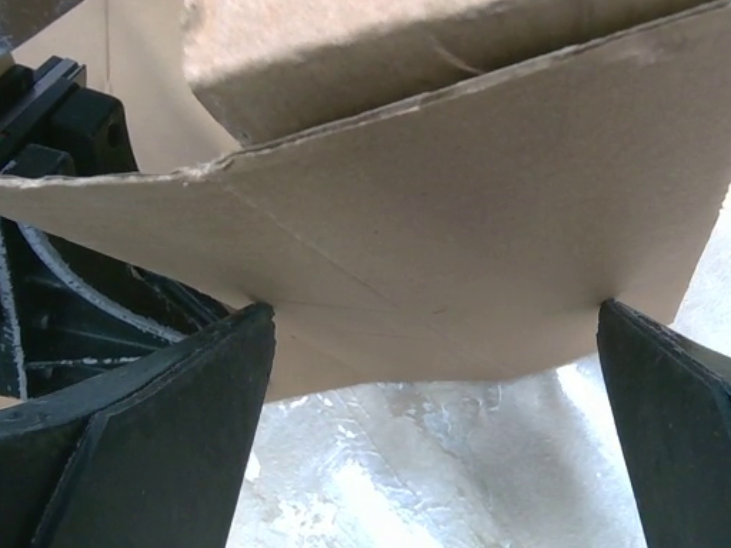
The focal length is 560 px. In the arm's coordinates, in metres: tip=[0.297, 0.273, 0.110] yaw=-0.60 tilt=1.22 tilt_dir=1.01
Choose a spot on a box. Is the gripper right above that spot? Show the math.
Box: at (487, 100)
Spot straight below the gripper: (431, 313)
Offset right in the picture ≈ 0.017 m
Offset up in the picture ≈ 0.008 m
Picture right, in the arm's axes = (cos(yaw), sin(yaw)) = (cos(-0.60), sin(-0.60)) = (0.825, -0.565)
Picture up, in the arm's axes = (-sin(yaw), cos(yaw)) = (0.565, 0.825)
Move = offset right × picture right + offset up × picture up = 0.017 × (0.825, -0.565) + 0.008 × (0.565, 0.825) = (0.019, -0.003) m
Goal = tip + move = (0.297, 0.273) + (0.019, -0.003) = (0.316, 0.270) m
Length of the move = √(0.019² + (-0.003)²) = 0.019 m
Lined up (within 0.02 m)? 0.019 < 0.02, so yes
